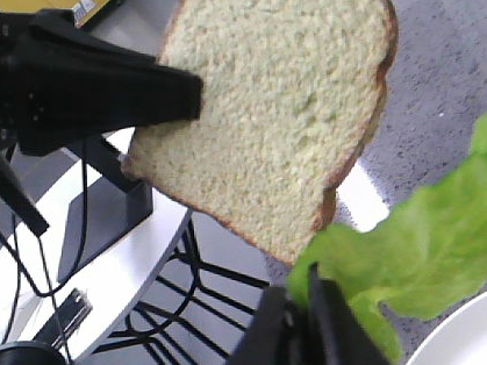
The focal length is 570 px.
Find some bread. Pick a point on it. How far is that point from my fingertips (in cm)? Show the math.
Where the fingertips would meet: pixel (306, 328), depth ≈ 11.7 cm
Bread: pixel (286, 30), depth ≈ 24.7 cm
Ahead = object depth − fingertip depth = 24.7 − 11.7 = 13.0 cm
Right of the fingertips ≈ -0.5 cm
Down from the fingertips ≈ -9.2 cm
Distance = √(ahead² + right² + down²) = √(13.0² + (-0.5)² + (-9.2)²) = 15.9 cm
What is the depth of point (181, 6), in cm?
26.2
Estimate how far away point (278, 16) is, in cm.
24.7
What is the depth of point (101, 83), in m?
0.251
